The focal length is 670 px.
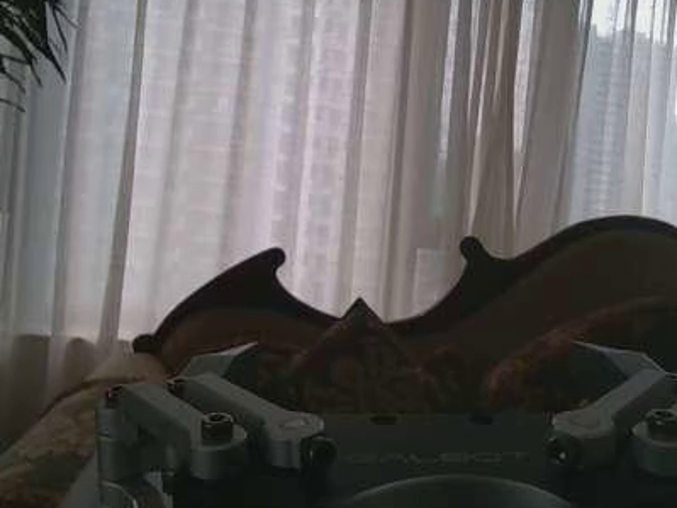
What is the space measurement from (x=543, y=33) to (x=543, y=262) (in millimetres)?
1047

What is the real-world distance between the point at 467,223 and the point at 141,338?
1236 millimetres

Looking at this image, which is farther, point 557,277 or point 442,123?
point 442,123

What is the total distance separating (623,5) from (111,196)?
2.04 m

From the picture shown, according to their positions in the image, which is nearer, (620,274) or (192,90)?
(620,274)

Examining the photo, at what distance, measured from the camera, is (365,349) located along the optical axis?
1.53m

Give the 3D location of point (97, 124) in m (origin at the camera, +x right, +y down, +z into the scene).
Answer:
(-0.818, -0.442, 2.286)

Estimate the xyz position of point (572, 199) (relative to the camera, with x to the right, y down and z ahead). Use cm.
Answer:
(89.8, -20.8, 249.1)

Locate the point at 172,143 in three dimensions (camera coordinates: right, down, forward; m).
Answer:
(-0.572, -0.384, 2.314)

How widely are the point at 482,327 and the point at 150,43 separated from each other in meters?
1.46

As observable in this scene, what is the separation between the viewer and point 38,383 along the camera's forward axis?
2350 millimetres

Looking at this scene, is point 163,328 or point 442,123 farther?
point 442,123

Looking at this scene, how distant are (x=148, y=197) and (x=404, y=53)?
1.04 m

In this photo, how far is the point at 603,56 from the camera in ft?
8.07

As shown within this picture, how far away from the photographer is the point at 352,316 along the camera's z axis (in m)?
1.60

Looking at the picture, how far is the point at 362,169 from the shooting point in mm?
2390

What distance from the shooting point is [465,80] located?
2.40 meters

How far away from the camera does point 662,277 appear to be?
181.7cm

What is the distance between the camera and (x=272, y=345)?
1.57 metres

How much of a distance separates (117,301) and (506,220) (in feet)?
4.62

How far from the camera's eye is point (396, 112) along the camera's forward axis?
7.824 feet
